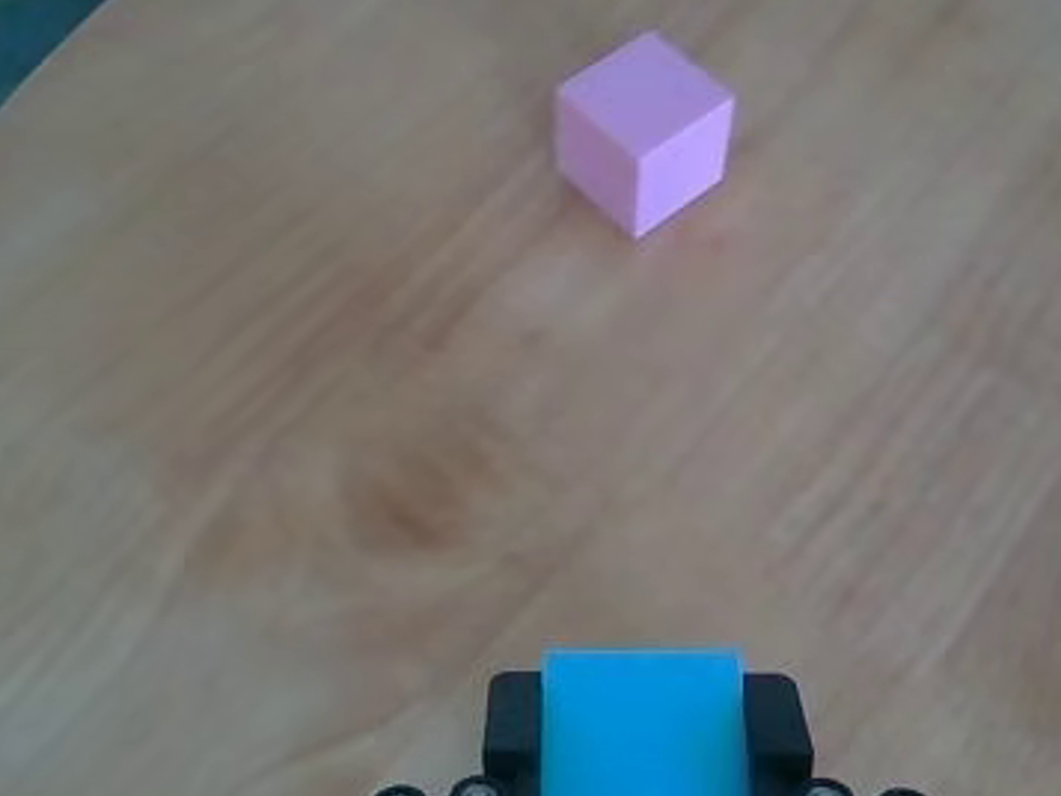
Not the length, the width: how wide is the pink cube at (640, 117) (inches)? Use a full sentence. The estimated width of the pink cube at (640, 117) is 1.7 inches.
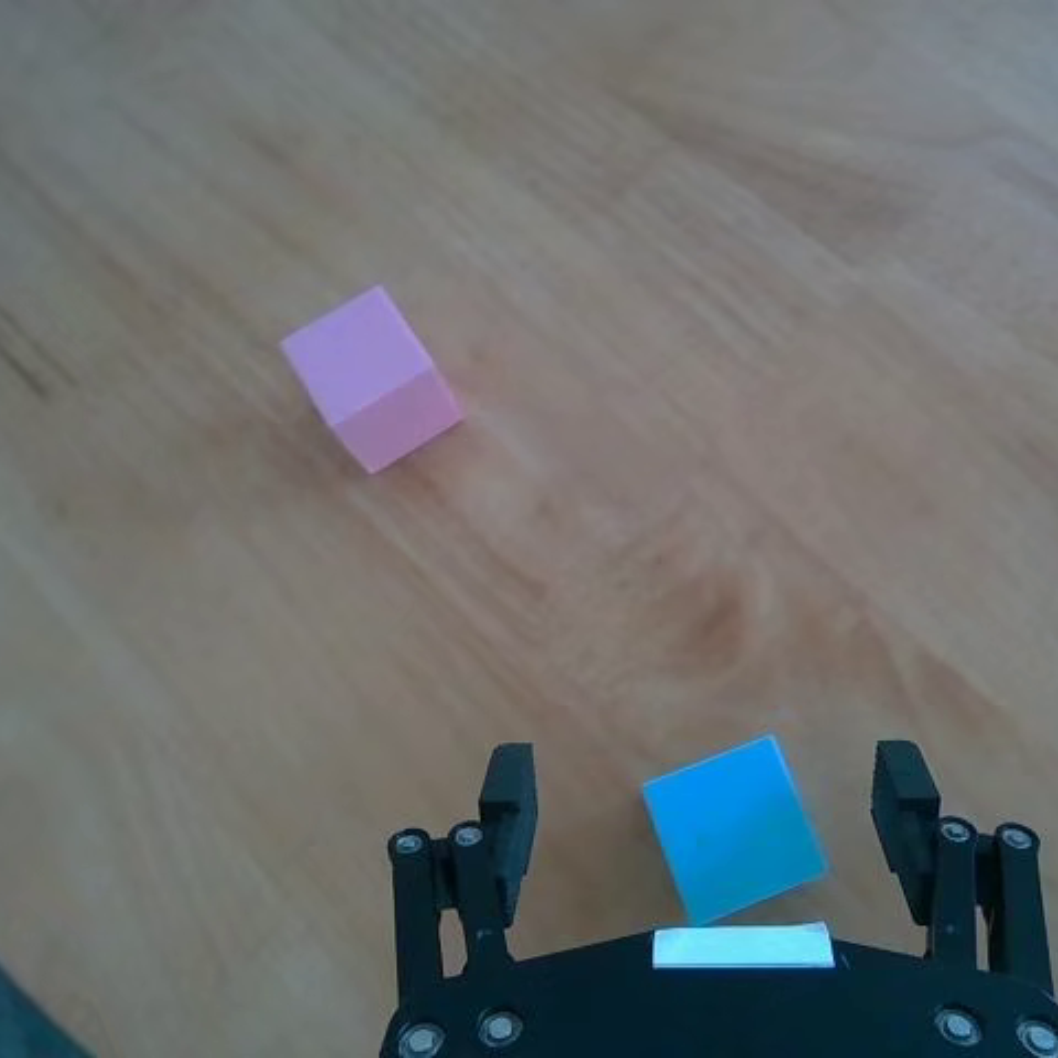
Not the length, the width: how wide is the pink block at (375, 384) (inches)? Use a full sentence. The estimated width of the pink block at (375, 384) is 1.2 inches.
